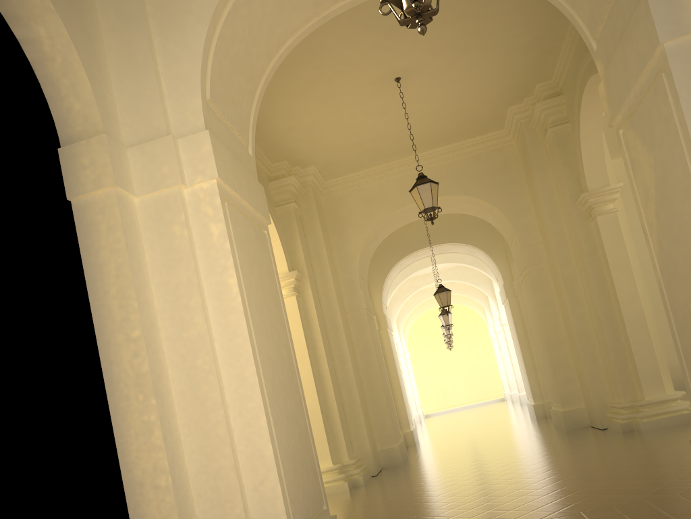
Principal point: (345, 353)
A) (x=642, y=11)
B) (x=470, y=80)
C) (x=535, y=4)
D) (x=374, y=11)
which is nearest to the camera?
(x=642, y=11)

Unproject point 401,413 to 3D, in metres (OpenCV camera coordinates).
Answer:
(1.67, 1.78, 17.53)

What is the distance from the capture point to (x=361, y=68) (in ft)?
30.4

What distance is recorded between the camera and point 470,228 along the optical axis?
17.4 meters

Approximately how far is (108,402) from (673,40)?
16.6 ft

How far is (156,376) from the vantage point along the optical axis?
183 inches

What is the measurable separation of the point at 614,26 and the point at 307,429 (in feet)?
15.1

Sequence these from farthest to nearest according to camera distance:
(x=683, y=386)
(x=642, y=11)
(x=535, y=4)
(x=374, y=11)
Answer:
(x=683, y=386) > (x=535, y=4) > (x=374, y=11) > (x=642, y=11)

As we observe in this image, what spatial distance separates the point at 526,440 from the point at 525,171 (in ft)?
18.8

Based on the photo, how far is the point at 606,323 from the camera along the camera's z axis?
35.1 ft

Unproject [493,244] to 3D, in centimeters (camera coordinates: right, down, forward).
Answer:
(434, -319, 1731)

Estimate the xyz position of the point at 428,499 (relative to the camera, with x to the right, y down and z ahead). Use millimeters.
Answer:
(1146, 2010, 8196)

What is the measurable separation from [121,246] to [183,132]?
3.87 feet

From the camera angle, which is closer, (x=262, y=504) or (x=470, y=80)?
(x=262, y=504)

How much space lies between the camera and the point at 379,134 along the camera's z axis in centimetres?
1172

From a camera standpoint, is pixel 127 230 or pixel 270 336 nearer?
pixel 127 230

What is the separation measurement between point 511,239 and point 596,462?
22.6 ft

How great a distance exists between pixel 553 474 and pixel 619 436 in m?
2.71

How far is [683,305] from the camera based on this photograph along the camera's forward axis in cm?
514

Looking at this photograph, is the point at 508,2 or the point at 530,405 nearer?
the point at 508,2

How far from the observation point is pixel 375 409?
43.2 ft

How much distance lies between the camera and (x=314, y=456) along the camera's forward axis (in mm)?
6027

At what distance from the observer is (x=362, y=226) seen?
13438 millimetres
